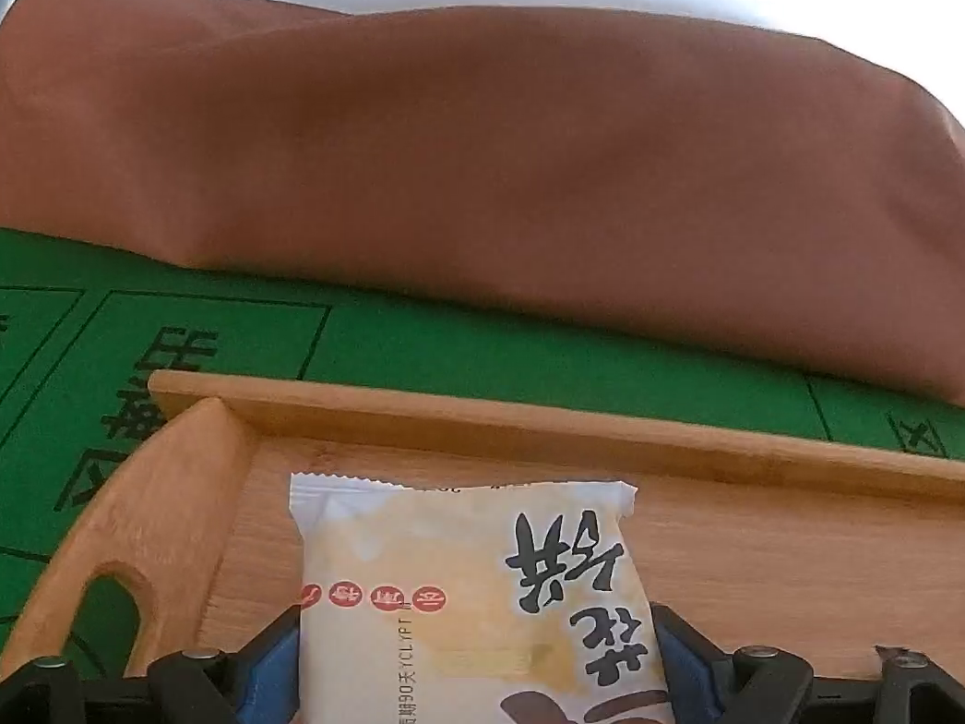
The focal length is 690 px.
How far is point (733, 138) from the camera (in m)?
0.317
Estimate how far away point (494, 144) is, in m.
0.299
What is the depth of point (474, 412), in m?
0.228
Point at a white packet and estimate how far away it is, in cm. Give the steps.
Position in the image: (479, 609)
Opposite edges: (300, 651), (653, 629)
Apparent span = sqrt((653 - 300)^2 + (651 - 629)^2) = 354 px
Physical span ≈ 7.0 cm
Depth = focal length * physical span / apparent span = 690 * 7.0 / 354 = 13.6 cm
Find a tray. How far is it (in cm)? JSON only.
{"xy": [580, 433], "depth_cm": 22.8}
